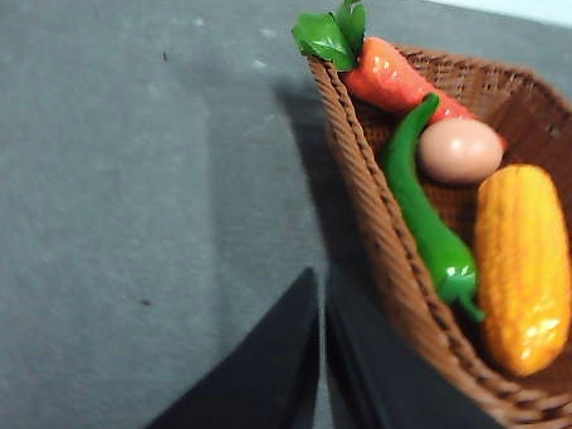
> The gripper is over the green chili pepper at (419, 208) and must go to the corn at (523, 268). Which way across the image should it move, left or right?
Right
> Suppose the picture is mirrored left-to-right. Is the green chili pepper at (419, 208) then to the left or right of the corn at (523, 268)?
Right
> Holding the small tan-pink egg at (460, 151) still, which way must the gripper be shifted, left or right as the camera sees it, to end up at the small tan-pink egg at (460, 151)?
Right
